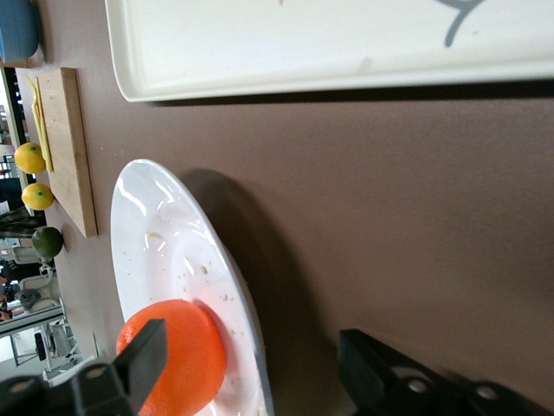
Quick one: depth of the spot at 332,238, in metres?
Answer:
Its depth is about 0.137 m.
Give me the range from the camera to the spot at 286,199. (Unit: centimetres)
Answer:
Close to 15.5 cm.
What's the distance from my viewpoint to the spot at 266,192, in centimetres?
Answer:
16.5 cm.
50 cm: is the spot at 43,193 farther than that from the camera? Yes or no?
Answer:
yes
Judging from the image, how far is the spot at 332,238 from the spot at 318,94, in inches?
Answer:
My estimate is 2.3 in.
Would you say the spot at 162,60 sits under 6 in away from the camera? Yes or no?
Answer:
no
